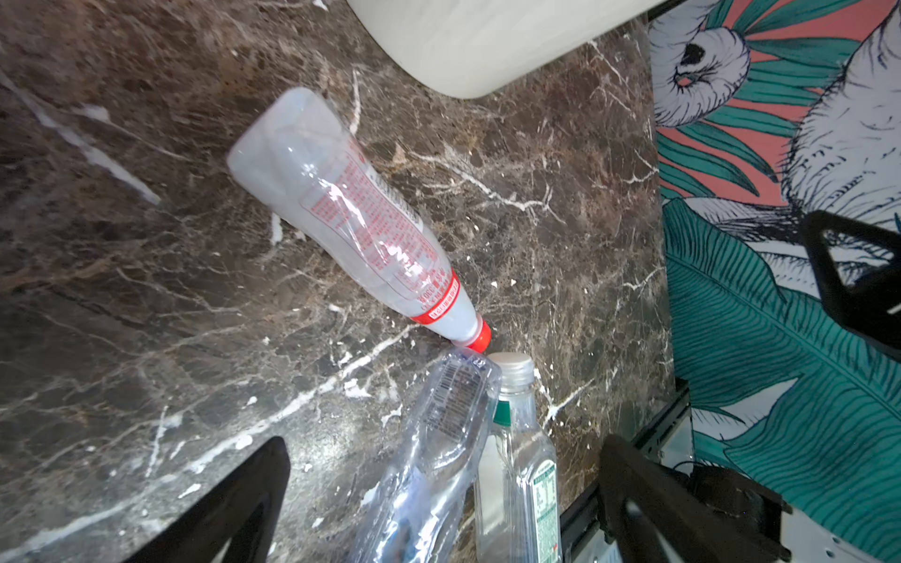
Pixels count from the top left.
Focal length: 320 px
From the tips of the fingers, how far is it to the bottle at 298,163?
12.6 centimetres.
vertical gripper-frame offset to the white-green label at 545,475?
15.5 centimetres down.
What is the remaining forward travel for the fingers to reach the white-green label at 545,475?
9.0 centimetres.
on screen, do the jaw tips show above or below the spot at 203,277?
Below.
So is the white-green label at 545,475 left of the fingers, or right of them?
Right.
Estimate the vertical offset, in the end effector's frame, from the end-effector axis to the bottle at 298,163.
6.5 centimetres up.
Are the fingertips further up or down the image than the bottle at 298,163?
Down.
